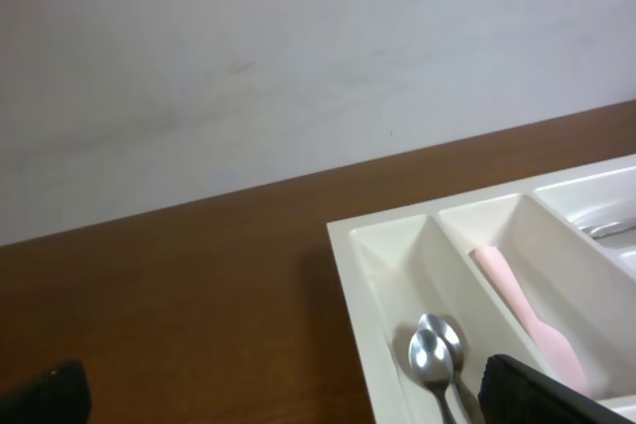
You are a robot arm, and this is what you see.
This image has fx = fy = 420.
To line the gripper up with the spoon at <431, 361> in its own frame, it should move 9.4 cm to the right and 12.3 cm down.
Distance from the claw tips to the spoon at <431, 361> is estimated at 20.7 cm.
